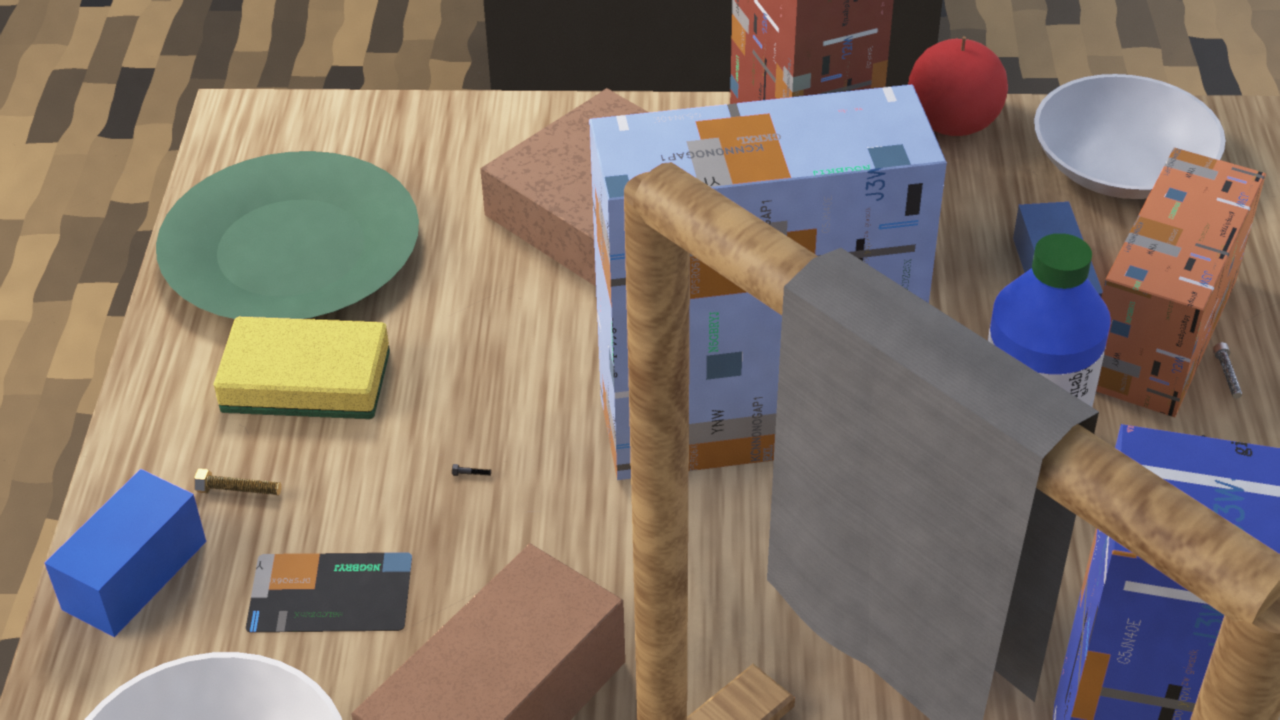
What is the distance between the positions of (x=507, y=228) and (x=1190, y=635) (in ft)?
1.93

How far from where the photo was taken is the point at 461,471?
109.6cm

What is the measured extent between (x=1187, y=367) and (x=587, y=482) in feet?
1.16

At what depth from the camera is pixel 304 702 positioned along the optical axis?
0.94 m

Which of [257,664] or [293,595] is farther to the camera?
[293,595]

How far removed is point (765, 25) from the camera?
1206 mm

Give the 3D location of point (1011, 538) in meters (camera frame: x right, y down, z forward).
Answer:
(0.118, 0.057, 0.600)

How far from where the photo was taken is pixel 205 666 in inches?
37.28

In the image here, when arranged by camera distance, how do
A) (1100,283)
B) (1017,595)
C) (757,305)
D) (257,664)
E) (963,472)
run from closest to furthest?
(963,472) → (1017,595) → (257,664) → (757,305) → (1100,283)

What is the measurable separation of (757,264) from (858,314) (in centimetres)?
4.5

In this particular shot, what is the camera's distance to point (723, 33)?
247.5cm

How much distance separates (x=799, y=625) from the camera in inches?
40.11

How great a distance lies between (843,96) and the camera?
1.00 meters

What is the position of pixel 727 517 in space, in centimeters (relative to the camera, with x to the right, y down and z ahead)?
(5.0, 8.9, 107.4)

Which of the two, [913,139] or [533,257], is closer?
[913,139]

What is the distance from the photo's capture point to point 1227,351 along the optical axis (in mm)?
1154

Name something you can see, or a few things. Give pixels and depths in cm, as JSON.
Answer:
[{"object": "bowl", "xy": [1123, 131], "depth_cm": 131.3}]

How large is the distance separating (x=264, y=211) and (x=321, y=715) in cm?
44.1
